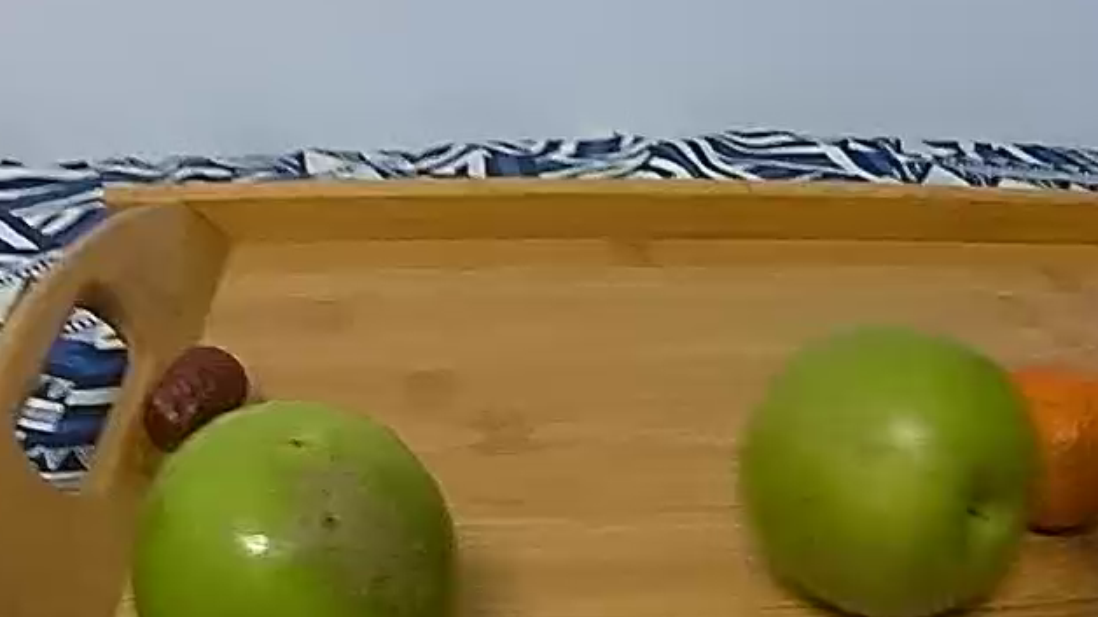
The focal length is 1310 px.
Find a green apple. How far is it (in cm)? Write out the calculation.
Pixel: (887, 457)
Edge pixels: (740, 453), (1029, 493)
Apparent size = sqrt((1029 - 740)**2 + (493 - 453)**2) = 292 px
Actual size ~ 5.7 cm
Distance from the camera = focal length * actual size / apparent size = 1310 * 5.7 / 292 = 25.6 cm
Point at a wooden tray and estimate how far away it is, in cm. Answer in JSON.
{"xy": [576, 346], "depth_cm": 35.0}
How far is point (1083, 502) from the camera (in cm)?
27.6
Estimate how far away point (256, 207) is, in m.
0.39
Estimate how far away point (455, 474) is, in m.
0.29
